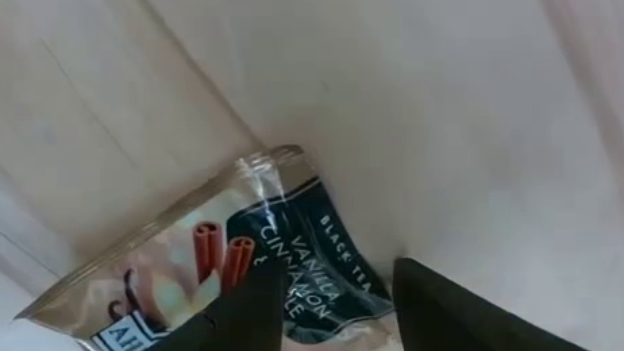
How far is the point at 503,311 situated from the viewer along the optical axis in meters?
0.08

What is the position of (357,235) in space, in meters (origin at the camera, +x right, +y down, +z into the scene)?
(0.010, 0.014, 0.099)

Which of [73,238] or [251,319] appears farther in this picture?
[73,238]

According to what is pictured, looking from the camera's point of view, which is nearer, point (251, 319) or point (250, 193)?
point (251, 319)

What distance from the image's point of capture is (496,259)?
10.3 centimetres

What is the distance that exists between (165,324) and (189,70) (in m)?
0.06

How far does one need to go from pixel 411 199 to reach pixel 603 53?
4.5cm

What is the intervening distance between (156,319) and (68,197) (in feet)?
0.11

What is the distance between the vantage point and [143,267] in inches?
3.83

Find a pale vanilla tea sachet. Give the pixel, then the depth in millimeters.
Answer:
(220, 276), 99 millimeters

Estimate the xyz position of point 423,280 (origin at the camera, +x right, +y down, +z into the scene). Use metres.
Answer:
(0.023, 0.022, 0.091)

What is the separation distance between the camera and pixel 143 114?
0.282 feet

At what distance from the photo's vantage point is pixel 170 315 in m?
0.10

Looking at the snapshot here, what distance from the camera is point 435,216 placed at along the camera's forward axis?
0.10 meters

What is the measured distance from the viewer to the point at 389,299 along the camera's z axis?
10.6 cm

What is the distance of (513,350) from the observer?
6.2 centimetres

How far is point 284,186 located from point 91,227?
44mm
